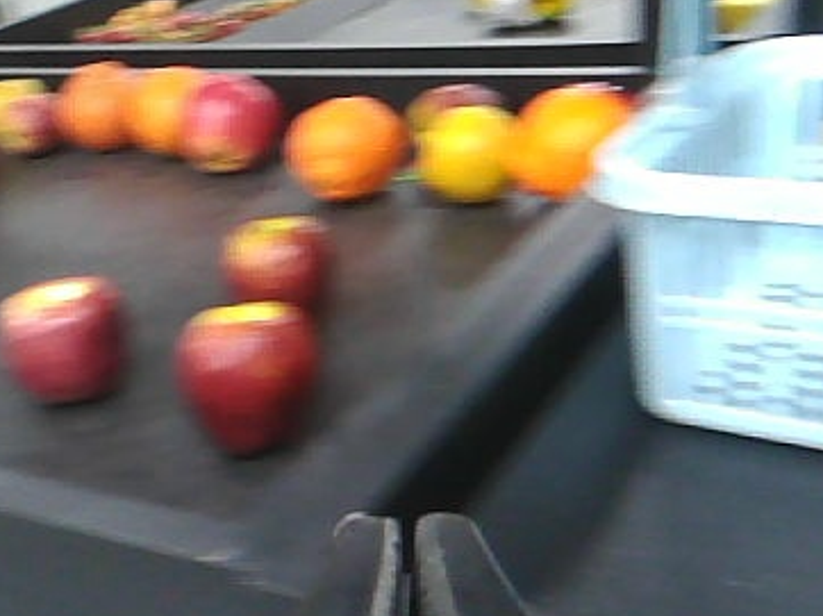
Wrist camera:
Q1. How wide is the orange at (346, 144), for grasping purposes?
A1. 111 millimeters

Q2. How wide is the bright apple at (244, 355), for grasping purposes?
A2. 76 millimeters

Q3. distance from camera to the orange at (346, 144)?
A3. 990 millimeters

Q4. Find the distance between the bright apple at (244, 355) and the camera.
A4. 618 millimeters

